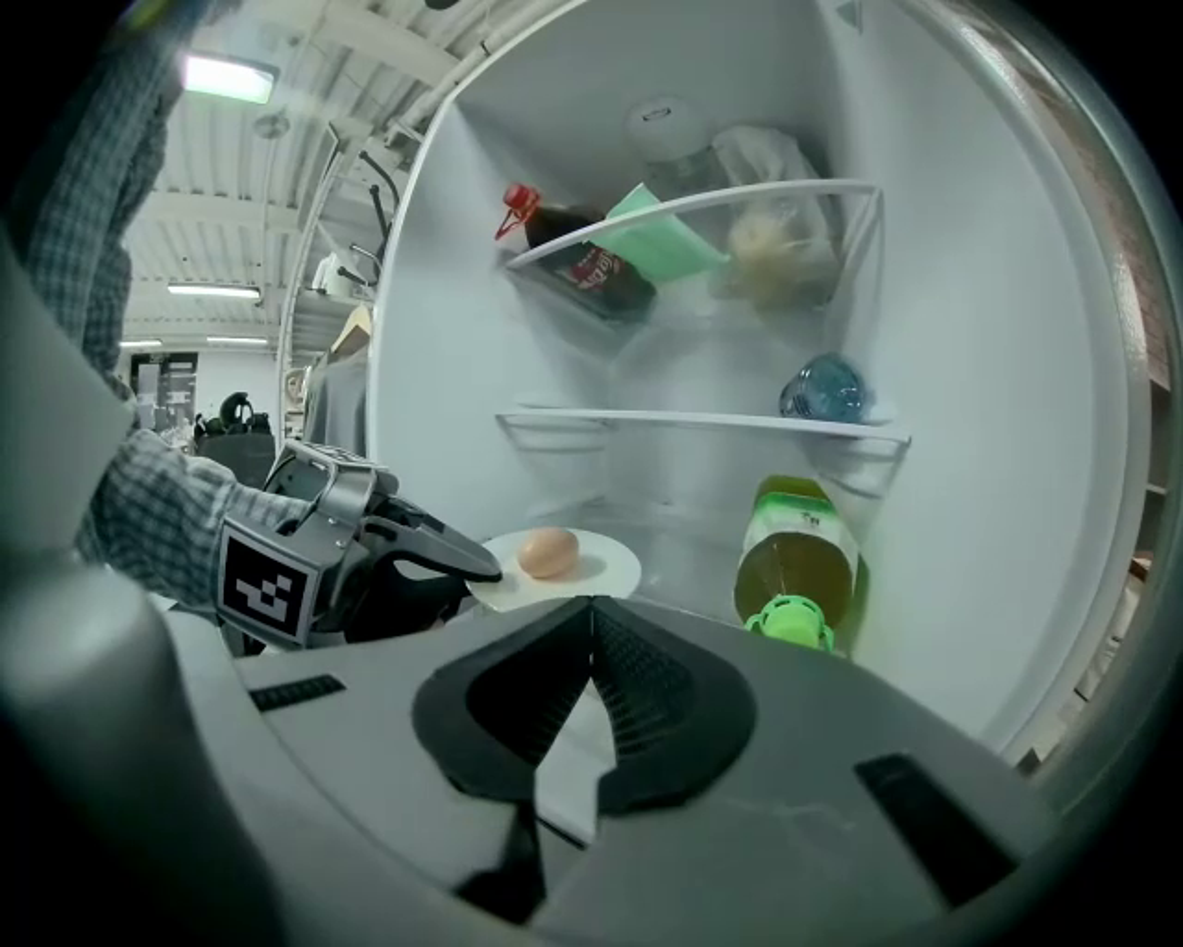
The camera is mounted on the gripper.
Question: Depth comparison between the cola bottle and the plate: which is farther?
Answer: cola bottle

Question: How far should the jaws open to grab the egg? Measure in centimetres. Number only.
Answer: 4.9

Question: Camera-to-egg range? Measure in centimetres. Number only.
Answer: 22.2

